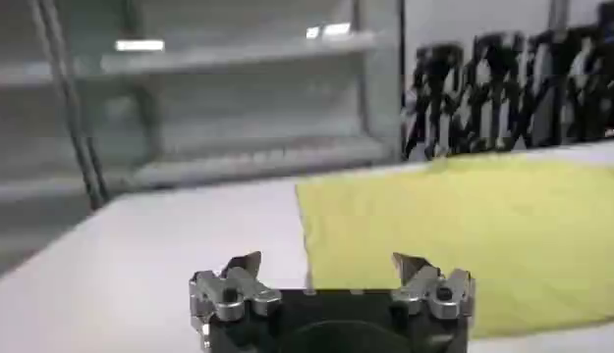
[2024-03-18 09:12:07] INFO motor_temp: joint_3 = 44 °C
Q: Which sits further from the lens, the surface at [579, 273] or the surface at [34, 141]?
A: the surface at [34, 141]
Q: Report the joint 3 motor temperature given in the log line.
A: 44 °C
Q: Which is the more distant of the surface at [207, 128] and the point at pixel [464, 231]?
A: the surface at [207, 128]
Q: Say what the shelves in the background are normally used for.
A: Shelves are normally used for storing or displaying items.
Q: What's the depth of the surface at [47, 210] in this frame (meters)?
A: 1.39 metres
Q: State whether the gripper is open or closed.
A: Open
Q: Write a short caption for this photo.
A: Yellow cloth on a white table
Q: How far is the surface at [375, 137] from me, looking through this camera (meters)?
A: 1.25 metres
